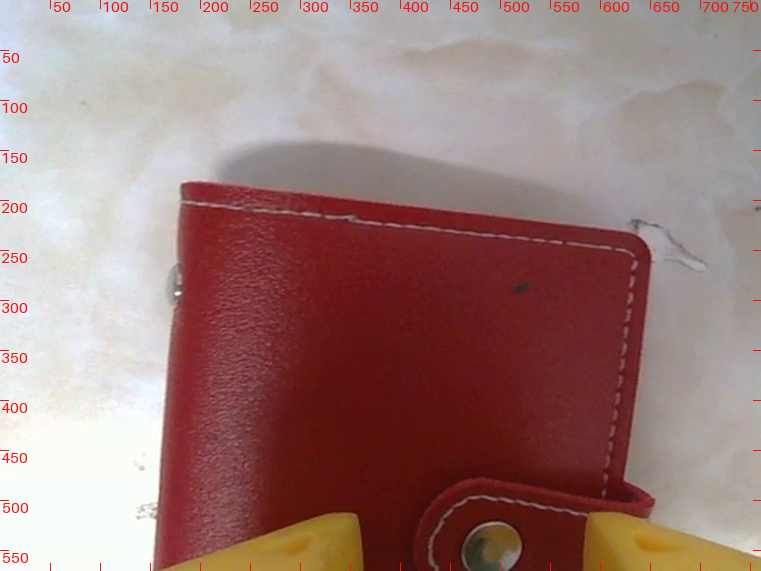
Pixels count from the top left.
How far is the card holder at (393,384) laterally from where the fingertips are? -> Left: 0.5 inches.
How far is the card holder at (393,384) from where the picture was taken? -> 3.6 inches.
